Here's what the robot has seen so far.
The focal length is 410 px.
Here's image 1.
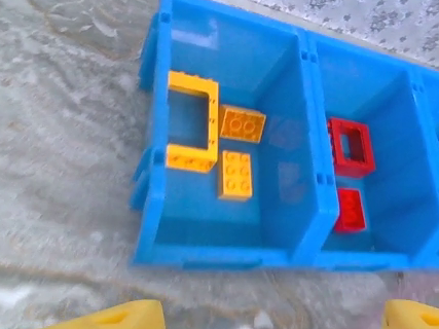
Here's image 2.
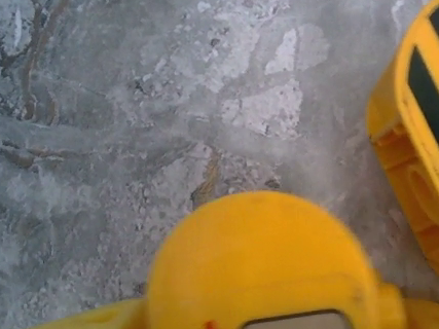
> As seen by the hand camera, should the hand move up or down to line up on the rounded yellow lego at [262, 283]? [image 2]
up
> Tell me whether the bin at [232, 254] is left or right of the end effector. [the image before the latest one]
left
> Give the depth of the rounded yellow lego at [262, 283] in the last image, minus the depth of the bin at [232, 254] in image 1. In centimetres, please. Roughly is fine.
-29 centimeters
